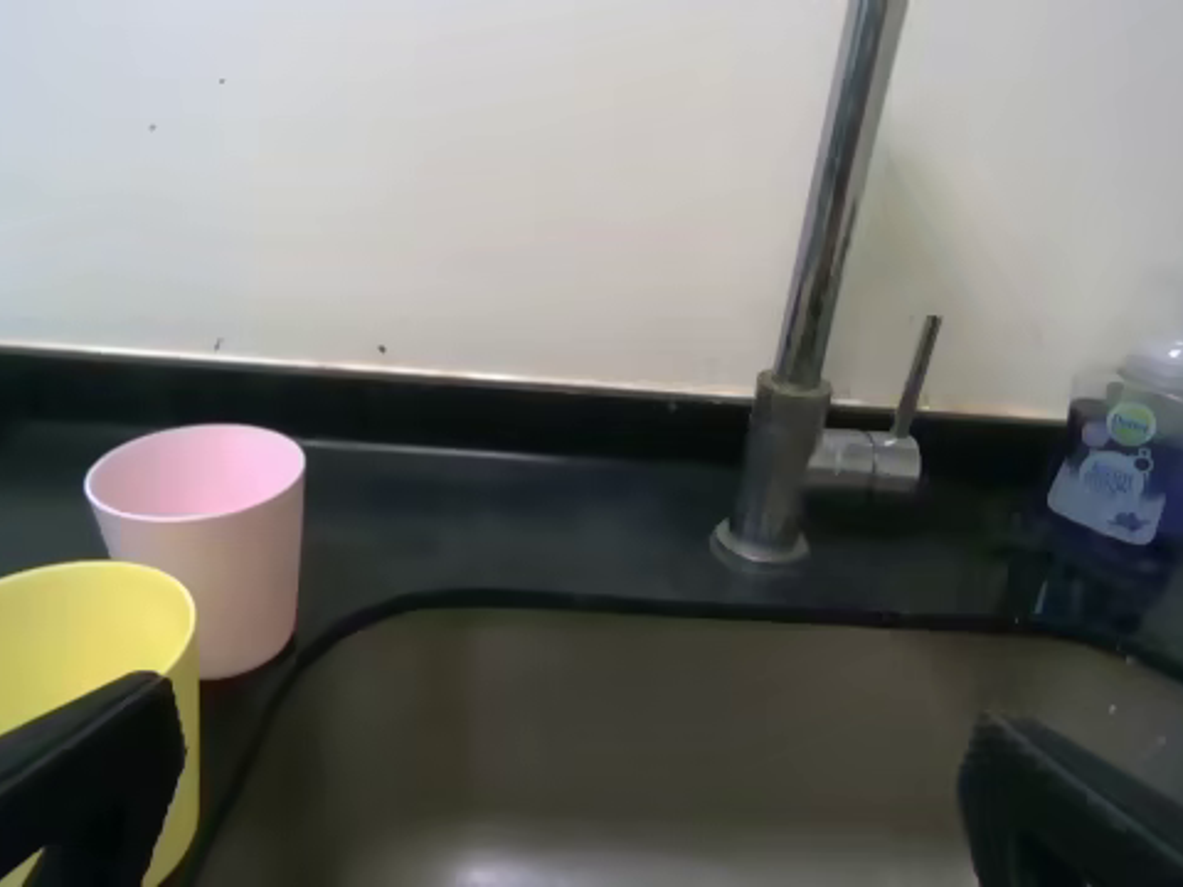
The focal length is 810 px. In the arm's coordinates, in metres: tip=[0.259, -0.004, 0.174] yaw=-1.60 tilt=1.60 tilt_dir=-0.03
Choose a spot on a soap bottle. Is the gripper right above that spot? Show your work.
Soap bottle: at (1152, 422)
Going straight down, the gripper lands: below the picture
Offset right in the picture ≈ 0.305 m
Offset up in the picture ≈ 0.317 m
Picture right, in the arm's axes = (cos(yaw), sin(yaw)) = (cos(-1.60), sin(-1.60)) = (-0.029, -1.000)
Picture up, in the arm's axes = (-sin(yaw), cos(yaw)) = (1.000, -0.029)
Move = offset right × picture right + offset up × picture up = 0.305 × (-0.029, -1.000) + 0.317 × (1.000, -0.029) = (0.308, -0.314) m
Goal = tip + move = (0.259, -0.004) + (0.308, -0.314) = (0.567, -0.318) m
Distance to move = √(0.308² + (-0.314)²) = 0.440 m
Lined up (within 0.02 m)? 0.440 ≥ 0.02, so no
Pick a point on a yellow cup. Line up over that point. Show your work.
Yellow cup: at (67, 627)
Going straight down, the gripper lands: below the picture
Offset right in the picture ≈ -0.154 m
Offset up in the picture ≈ 0.121 m
Picture right, in the arm's axes = (cos(yaw), sin(yaw)) = (cos(-1.60), sin(-1.60)) = (-0.029, -1.000)
Picture up, in the arm's axes = (-sin(yaw), cos(yaw)) = (1.000, -0.029)
Move = offset right × picture right + offset up × picture up = -0.154 × (-0.029, -1.000) + 0.121 × (1.000, -0.029) = (0.125, 0.150) m
Goal = tip + move = (0.259, -0.004) + (0.125, 0.150) = (0.384, 0.146) m
Distance to move = √(0.125² + 0.150²) = 0.195 m
Lined up before moving (within 0.02 m)? 0.195 ≥ 0.02, so no
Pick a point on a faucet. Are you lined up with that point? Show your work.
Faucet: at (802, 457)
Going straight down, the gripper lands: below the picture
Offset right in the picture ≈ 0.113 m
Offset up in the picture ≈ 0.284 m
Picture right, in the arm's axes = (cos(yaw), sin(yaw)) = (cos(-1.60), sin(-1.60)) = (-0.029, -1.000)
Picture up, in the arm's axes = (-sin(yaw), cos(yaw)) = (1.000, -0.029)
Move = offset right × picture right + offset up × picture up = 0.113 × (-0.029, -1.000) + 0.284 × (1.000, -0.029) = (0.281, -0.121) m
Goal = tip + move = (0.259, -0.004) + (0.281, -0.121) = (0.540, -0.125) m
Distance to move = √(0.281² + (-0.121)²) = 0.306 m
Lined up (within 0.02 m)? 0.306 ≥ 0.02, so no
